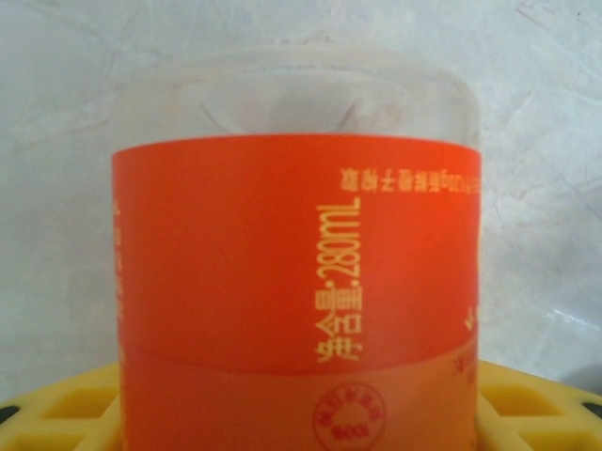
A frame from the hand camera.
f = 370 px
Prompt: 3 cm — is the orange-labelled bottle at 296,263 closer than that to the camera?
Response: Nope.

Prompt: quick check: the spot at 155,362 or the spot at 293,89 closer to cam?
Response: The spot at 155,362.

Prompt: The spot at 81,330 or the spot at 474,210: which one is nearer the camera?
Response: Pretty sure it's the spot at 474,210.

Prompt: Please report the distance between the lens and the spot at 511,200.
Response: Estimated at 9.9 cm.

